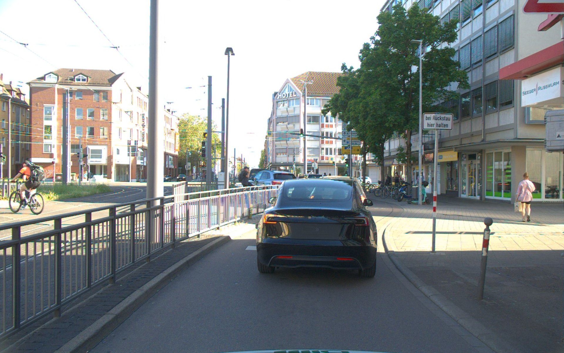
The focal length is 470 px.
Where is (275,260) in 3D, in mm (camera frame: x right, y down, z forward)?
(-154, 1162, 6690)

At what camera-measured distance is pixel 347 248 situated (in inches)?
258

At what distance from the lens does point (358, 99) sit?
30.3 metres

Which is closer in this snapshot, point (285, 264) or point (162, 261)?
point (285, 264)

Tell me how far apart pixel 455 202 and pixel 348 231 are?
884 inches

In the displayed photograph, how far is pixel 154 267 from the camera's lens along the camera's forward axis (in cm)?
703

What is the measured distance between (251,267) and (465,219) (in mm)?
11368

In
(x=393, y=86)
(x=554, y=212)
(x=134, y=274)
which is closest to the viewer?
(x=134, y=274)

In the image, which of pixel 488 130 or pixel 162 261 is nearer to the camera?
pixel 162 261

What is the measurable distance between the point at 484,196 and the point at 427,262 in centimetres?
2308

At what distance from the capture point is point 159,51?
9.70 metres

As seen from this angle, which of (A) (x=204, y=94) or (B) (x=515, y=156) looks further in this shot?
(A) (x=204, y=94)

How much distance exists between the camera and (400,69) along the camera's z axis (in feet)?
89.0

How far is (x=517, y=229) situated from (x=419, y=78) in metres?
15.1

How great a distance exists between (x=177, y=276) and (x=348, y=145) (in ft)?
142

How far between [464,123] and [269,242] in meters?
28.6

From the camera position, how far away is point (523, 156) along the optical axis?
2553cm

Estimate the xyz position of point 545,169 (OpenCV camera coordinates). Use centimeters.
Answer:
(1403, -23, 2574)

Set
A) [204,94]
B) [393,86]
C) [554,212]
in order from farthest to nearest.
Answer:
[393,86], [204,94], [554,212]

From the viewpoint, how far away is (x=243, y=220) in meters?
13.6

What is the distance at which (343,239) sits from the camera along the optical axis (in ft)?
21.6

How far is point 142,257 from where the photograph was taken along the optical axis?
7.12 metres

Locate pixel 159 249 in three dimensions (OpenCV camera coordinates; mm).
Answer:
(-2115, 1205, 7890)
